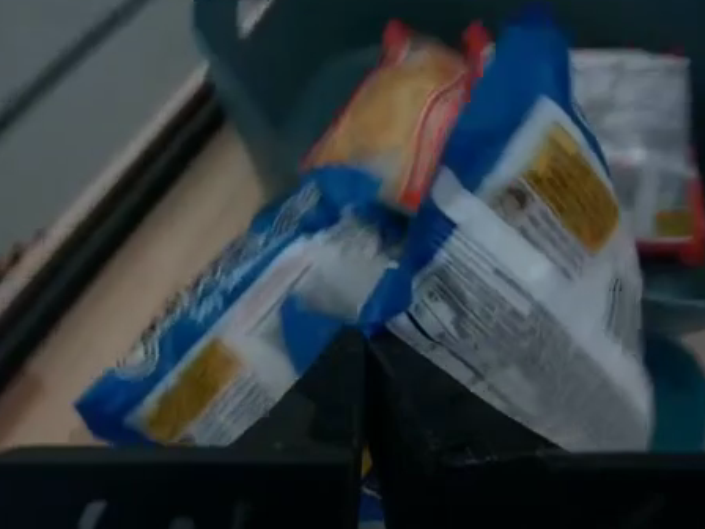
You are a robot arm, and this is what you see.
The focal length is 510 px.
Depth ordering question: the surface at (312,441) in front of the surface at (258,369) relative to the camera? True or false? True
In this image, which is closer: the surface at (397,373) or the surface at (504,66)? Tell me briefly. The surface at (397,373), I think.
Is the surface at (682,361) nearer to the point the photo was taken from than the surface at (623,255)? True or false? False
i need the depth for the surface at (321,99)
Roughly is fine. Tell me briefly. 323 millimetres or so.
